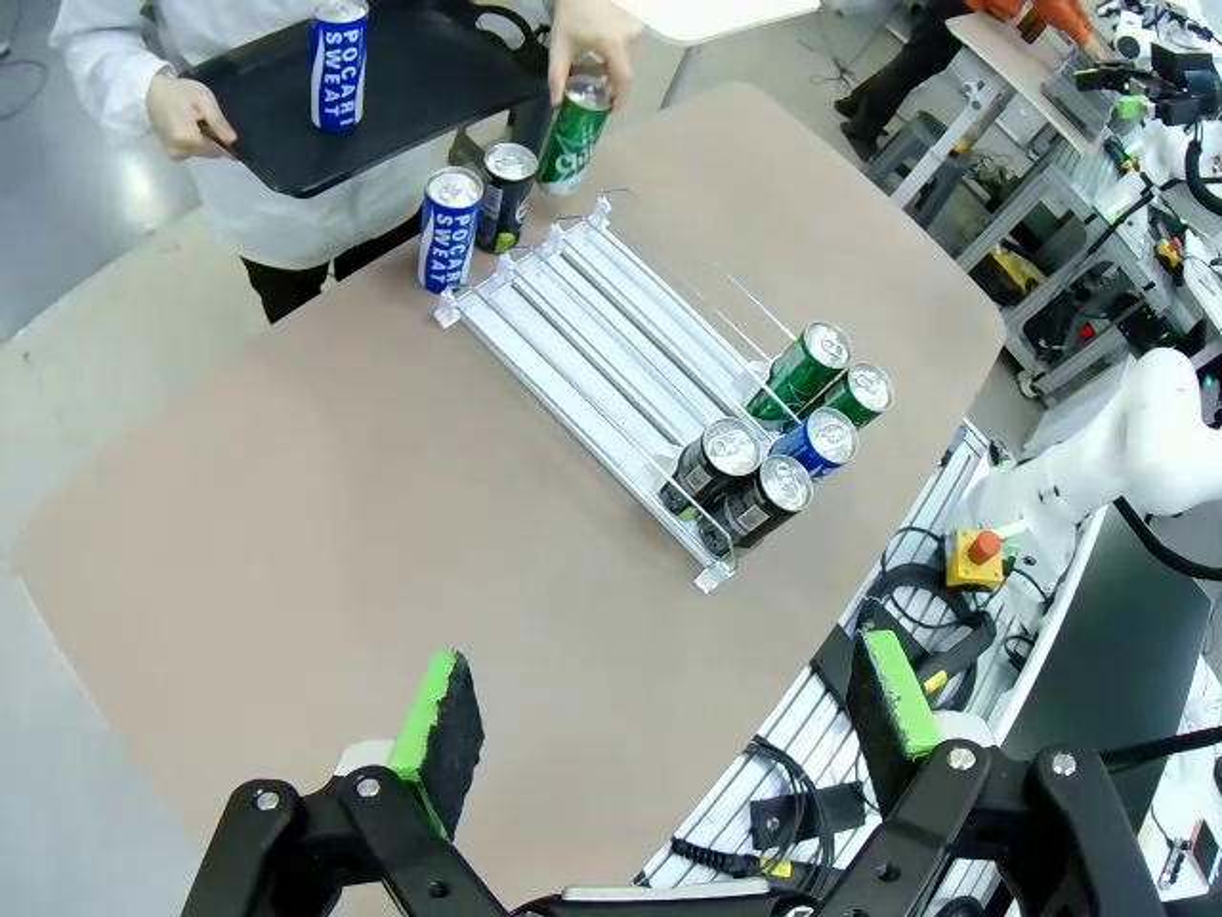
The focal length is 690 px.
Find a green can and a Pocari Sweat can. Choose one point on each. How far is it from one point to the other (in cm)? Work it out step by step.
Green can: pixel (816, 358), depth ≈ 59.7 cm
Pocari Sweat can: pixel (451, 190), depth ≈ 57.1 cm
Gap in the image plane ≈ 35.8 cm
Depth gap = 59.7 − 57.1 = 2.6 cm
Total distance = √(gap in the image plane² + depth gap²) = √(35.8² + 2.6²) = 35.9 cm
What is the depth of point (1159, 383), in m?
0.655
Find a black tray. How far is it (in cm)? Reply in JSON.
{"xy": [443, 75], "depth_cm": 63.1}
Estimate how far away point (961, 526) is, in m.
0.946
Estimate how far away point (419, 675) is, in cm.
53.3
